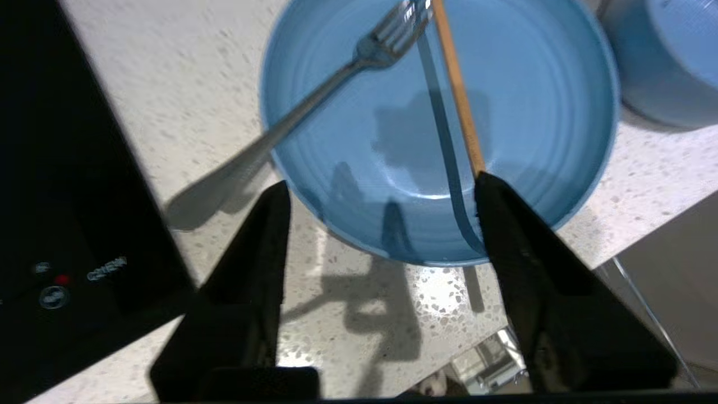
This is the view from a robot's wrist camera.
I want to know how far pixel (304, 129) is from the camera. 22.0 centimetres
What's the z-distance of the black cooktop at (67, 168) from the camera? 22.8 centimetres
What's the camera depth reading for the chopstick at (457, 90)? 20.2 centimetres
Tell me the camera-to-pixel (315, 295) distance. 22.1 centimetres
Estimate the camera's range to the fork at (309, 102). 21.3 centimetres
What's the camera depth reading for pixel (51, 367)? 21.0 centimetres
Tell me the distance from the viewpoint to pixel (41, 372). 20.9 centimetres
